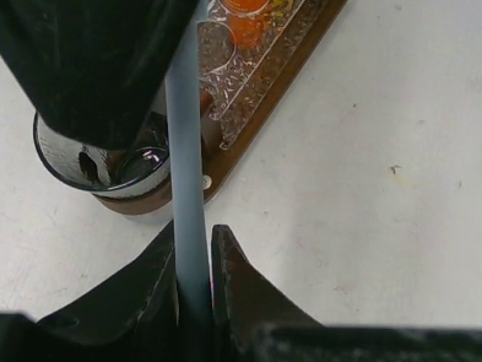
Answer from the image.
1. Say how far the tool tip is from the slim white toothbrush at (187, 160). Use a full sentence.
The Euclidean distance from the gripper fingertips to the slim white toothbrush at (187, 160) is 5.1cm.
